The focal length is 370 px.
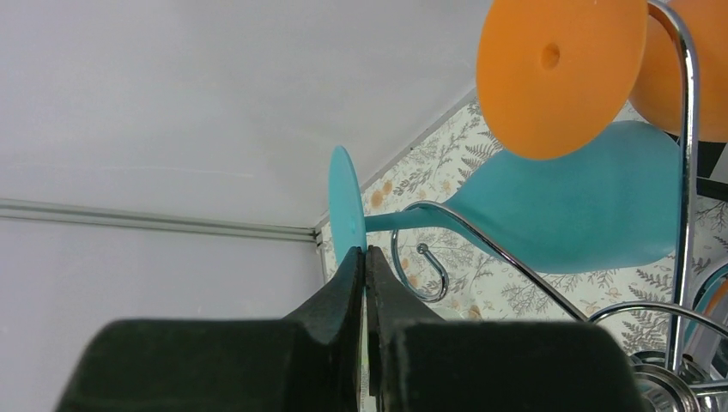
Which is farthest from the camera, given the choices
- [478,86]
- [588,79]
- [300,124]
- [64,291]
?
[64,291]

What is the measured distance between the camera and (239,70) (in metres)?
0.503

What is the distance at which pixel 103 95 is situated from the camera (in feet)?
1.640

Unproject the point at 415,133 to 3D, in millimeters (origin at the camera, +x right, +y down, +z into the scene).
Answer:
(89, -144, 695)

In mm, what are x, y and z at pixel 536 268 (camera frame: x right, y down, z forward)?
(85, 29, 185)

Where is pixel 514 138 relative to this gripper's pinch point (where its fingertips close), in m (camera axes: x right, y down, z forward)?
(0.060, -0.047, 0.000)

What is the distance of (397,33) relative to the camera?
493 mm

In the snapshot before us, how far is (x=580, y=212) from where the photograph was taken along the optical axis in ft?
0.568

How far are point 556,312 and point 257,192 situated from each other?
60.1 cm

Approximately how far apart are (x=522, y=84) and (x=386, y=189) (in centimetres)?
61.4

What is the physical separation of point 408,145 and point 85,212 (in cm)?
65.6

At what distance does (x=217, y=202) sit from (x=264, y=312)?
0.934 feet

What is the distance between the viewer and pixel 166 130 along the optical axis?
580mm

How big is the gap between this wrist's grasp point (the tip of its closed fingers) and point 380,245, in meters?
0.603

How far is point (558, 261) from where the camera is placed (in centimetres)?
18.2

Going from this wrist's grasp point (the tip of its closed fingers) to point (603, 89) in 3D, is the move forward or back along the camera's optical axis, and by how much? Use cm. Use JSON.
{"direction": "back", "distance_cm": 3.3}

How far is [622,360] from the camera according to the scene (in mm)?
32

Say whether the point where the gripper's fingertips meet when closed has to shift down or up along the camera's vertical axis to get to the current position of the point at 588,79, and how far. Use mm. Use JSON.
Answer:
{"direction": "up", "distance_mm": 61}

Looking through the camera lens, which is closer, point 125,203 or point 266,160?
point 266,160

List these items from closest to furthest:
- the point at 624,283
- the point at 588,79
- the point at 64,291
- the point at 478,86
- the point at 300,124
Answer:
the point at 588,79, the point at 478,86, the point at 624,283, the point at 300,124, the point at 64,291

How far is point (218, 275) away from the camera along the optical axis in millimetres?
855

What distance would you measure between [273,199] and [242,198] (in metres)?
0.066

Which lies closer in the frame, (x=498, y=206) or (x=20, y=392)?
(x=498, y=206)

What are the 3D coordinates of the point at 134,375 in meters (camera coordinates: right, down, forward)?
(-0.020, 0.014, 0.031)

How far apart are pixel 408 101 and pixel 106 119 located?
460mm

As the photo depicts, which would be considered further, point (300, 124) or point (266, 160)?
point (266, 160)

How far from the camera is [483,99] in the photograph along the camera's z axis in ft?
0.538
